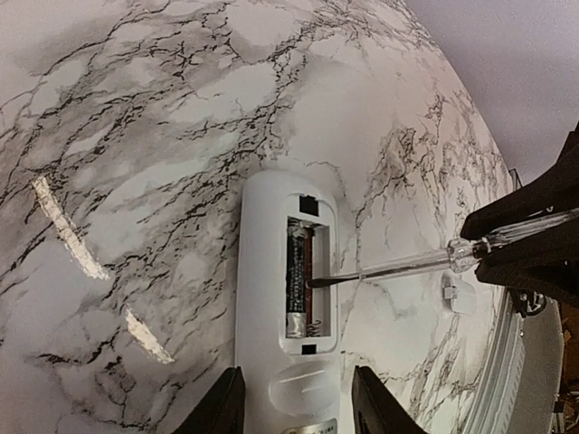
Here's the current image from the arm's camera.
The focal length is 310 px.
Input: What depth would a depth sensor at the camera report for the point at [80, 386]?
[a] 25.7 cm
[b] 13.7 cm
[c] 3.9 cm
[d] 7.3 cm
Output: d
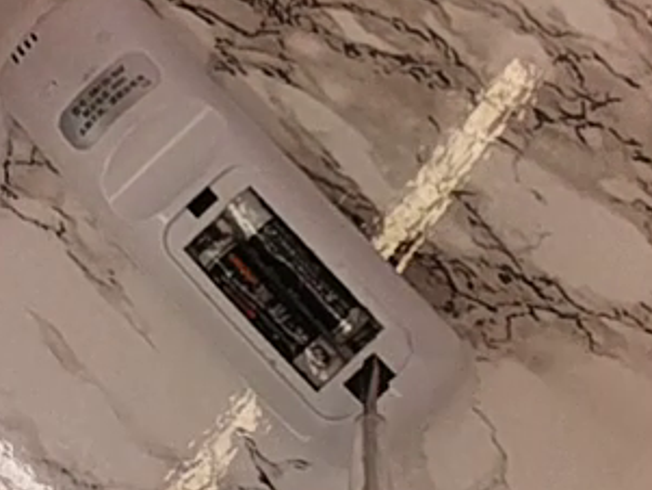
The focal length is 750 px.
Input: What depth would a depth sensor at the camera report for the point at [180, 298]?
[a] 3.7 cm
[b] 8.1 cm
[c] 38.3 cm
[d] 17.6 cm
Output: d
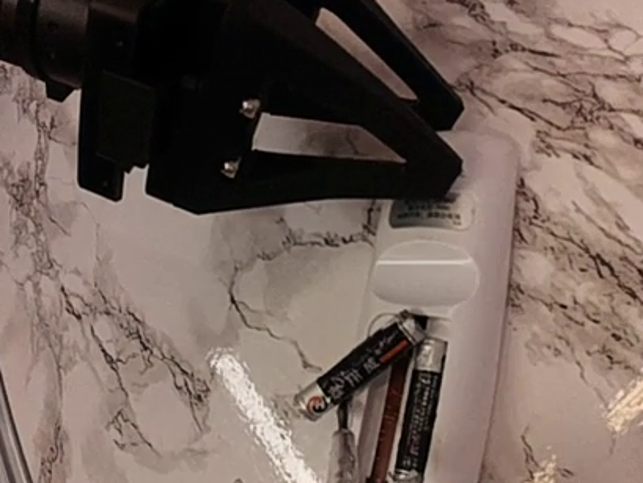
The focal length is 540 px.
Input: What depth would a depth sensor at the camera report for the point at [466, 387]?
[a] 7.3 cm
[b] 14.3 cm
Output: b
